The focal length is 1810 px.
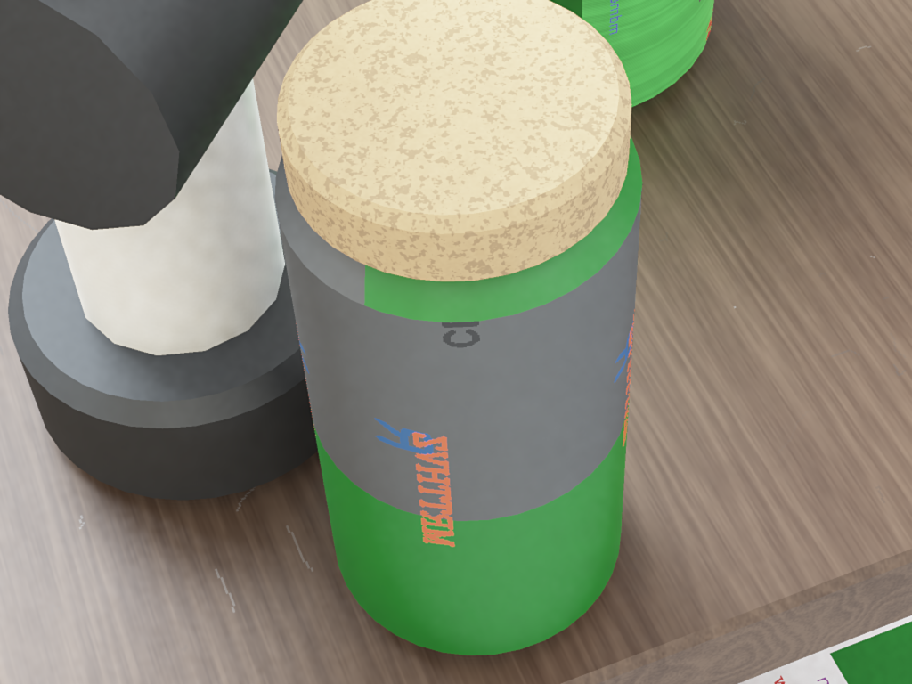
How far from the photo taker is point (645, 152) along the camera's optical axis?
46.1 centimetres

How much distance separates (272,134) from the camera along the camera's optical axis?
0.470m

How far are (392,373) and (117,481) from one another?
12.1cm

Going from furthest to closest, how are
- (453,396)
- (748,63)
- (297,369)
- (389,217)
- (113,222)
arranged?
(748,63) > (297,369) > (113,222) > (453,396) > (389,217)

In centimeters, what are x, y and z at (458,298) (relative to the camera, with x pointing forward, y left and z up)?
(28.2, 0.0, 0.7)

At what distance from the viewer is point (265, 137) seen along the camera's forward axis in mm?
469

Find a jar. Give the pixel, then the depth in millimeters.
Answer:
(465, 308), 282 millimeters

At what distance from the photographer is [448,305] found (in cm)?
28.2

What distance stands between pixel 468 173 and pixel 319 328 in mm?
43

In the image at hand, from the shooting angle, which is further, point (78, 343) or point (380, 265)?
point (78, 343)

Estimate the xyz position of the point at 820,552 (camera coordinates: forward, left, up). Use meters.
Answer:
(0.386, -0.078, -0.045)

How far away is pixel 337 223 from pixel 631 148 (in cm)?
5.6

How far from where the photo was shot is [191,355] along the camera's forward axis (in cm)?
38.1

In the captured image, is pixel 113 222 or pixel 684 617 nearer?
pixel 113 222

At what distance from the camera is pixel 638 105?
1.547ft

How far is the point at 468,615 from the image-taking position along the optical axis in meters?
0.355

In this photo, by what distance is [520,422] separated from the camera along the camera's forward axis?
306mm
